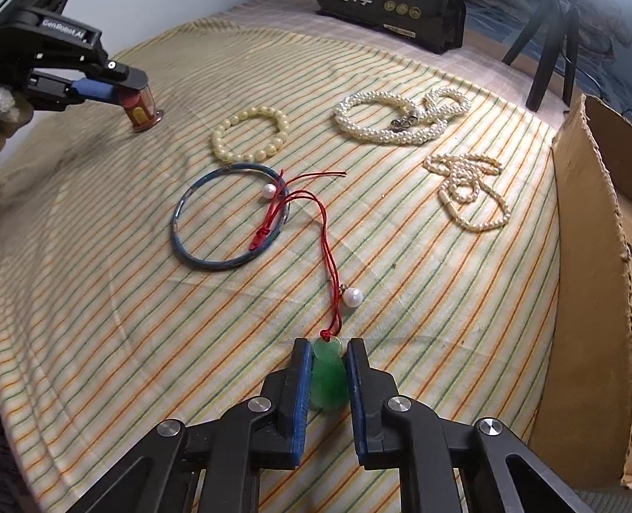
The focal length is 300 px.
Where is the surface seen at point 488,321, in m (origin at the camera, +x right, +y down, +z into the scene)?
(0.082, 0.030, 0.122)

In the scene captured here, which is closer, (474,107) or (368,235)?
(368,235)

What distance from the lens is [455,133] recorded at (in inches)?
7.51

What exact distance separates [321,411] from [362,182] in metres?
0.122

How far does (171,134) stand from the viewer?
0.203 metres

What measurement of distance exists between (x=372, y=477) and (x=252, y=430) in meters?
0.064

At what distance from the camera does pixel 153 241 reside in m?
0.156

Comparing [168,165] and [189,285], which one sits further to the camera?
[168,165]

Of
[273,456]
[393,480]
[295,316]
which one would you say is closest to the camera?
[273,456]

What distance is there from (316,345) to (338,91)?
202 mm

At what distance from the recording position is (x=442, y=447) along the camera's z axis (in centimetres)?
5.7

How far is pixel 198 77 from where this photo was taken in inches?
9.79

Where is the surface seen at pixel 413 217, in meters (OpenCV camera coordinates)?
(0.052, -0.021, 0.152)

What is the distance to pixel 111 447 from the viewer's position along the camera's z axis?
9.9 centimetres

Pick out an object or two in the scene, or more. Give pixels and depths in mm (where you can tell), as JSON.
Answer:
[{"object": "thin pearl strand", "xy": [471, 189]}, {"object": "blue bangle", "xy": [229, 215]}, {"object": "thick pearl necklace", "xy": [403, 114]}, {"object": "cardboard box", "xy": [596, 298]}, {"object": "green jade pendant", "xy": [329, 380], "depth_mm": 111}, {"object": "cream bead bracelet", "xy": [250, 136]}]

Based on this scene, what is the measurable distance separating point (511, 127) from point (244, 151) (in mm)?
217

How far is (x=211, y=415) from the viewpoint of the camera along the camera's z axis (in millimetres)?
110

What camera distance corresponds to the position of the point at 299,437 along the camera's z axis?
6.9 centimetres
